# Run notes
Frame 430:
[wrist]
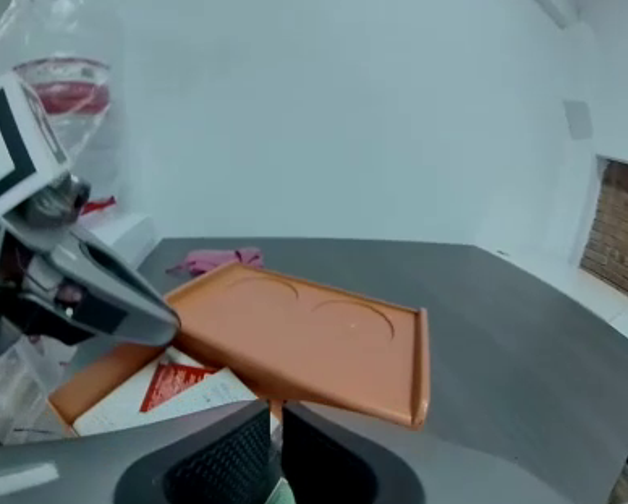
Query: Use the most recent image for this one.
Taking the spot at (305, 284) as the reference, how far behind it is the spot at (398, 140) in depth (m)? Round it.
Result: Measured from the camera, the spot at (398, 140) sits behind the spot at (305, 284) by 0.43 meters.
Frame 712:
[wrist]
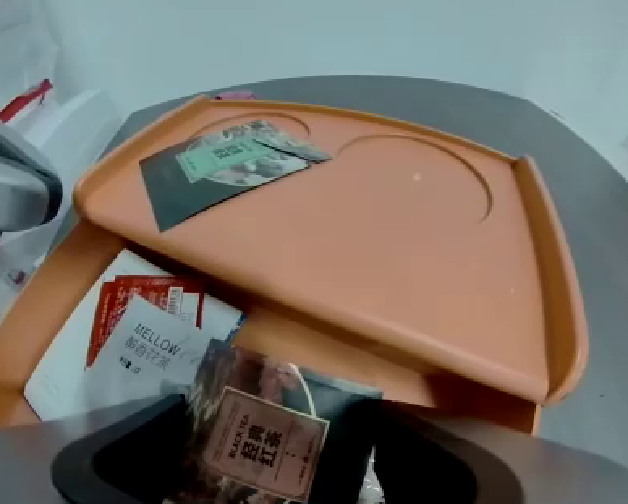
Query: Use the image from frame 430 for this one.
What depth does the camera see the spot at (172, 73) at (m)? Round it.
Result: Relative to the camera, the spot at (172, 73) sits at a depth of 0.48 meters.
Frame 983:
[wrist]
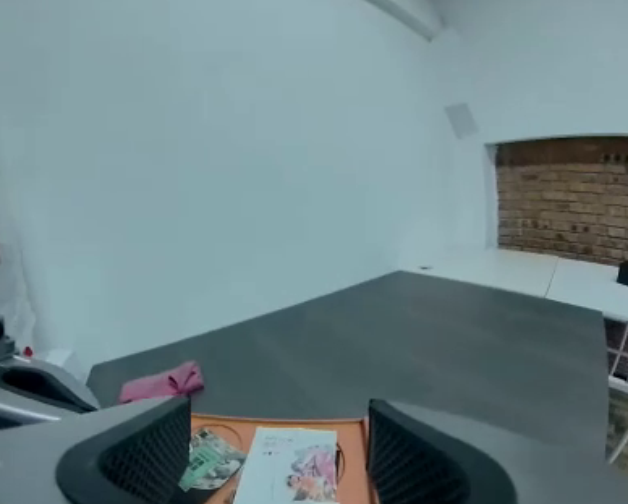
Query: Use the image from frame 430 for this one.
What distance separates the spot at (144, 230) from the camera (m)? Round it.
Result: By my estimate, the spot at (144, 230) is 0.47 meters from the camera.
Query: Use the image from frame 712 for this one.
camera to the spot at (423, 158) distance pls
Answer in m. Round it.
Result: The camera depth at the spot at (423, 158) is 0.13 meters.
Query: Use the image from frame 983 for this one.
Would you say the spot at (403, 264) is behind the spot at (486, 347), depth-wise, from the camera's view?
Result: Yes
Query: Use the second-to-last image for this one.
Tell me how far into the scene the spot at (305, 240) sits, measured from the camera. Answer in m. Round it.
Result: The distance between the lens and the spot at (305, 240) is 0.09 meters.
